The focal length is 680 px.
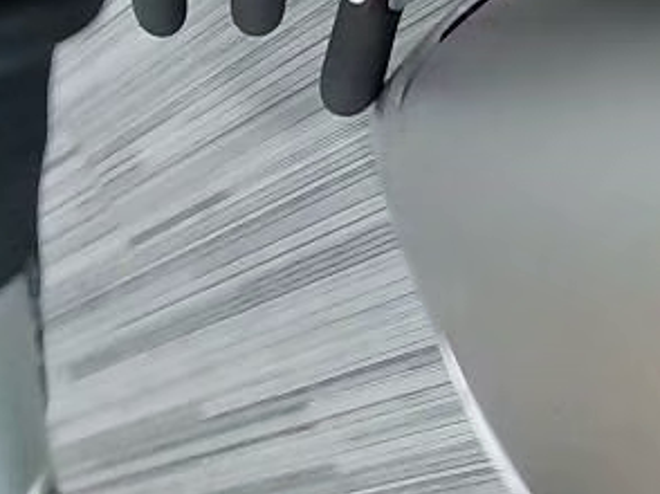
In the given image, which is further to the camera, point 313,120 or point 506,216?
point 313,120

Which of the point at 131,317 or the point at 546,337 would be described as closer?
the point at 546,337

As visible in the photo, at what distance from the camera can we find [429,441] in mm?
696

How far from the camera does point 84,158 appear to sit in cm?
79.8

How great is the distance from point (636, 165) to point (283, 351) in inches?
26.42

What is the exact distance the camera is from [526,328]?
92 mm

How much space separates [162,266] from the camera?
2.560 ft

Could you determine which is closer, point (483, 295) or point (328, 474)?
point (483, 295)

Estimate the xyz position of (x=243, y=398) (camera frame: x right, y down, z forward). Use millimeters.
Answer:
(-98, 167, 768)

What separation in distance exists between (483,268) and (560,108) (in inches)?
0.88

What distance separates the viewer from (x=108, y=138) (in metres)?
0.780

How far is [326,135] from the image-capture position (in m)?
0.678

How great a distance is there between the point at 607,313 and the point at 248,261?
2.172ft

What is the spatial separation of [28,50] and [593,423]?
74 mm

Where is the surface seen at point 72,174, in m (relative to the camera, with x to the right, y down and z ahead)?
(-0.322, -0.090, 0.809)

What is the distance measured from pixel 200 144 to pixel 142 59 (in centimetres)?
12.6

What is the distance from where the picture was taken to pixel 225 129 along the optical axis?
71.9 cm

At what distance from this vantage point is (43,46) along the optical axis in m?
0.058

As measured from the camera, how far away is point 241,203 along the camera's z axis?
72.7 cm

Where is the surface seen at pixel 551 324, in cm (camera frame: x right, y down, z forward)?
(2.6, 0.9, 9.0)

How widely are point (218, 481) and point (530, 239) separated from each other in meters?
0.773
